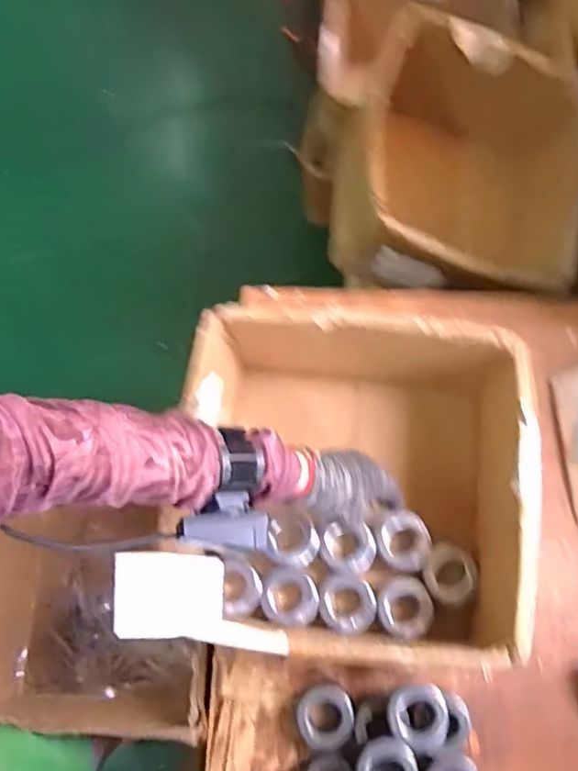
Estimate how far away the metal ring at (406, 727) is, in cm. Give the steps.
Edge pixels: (418, 685), (418, 754)
True size ~ 7.0 cm
Size in the image = 754 - 685 = 69 px
Focal length ~ 610 px
Depth = focal length * true size / size in the image = 610 * 7.0 / 69 = 61.9 cm
